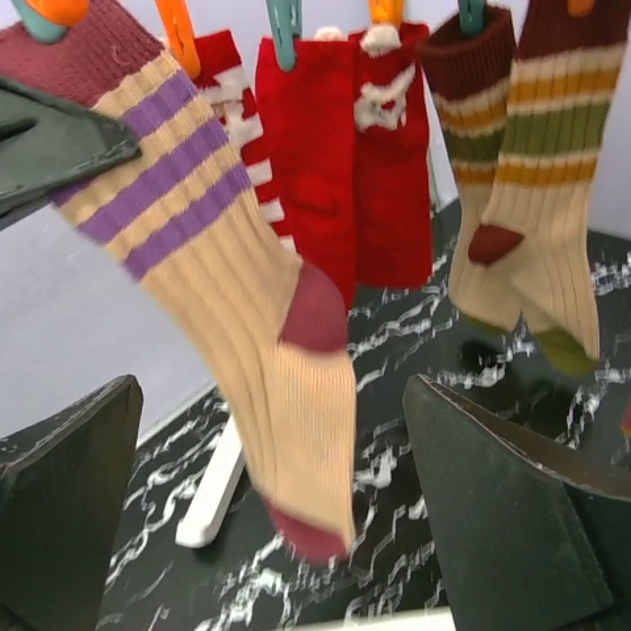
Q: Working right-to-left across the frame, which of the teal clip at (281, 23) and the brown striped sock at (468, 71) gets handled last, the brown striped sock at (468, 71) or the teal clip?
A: the teal clip
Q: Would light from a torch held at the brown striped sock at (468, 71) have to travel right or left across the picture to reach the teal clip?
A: left
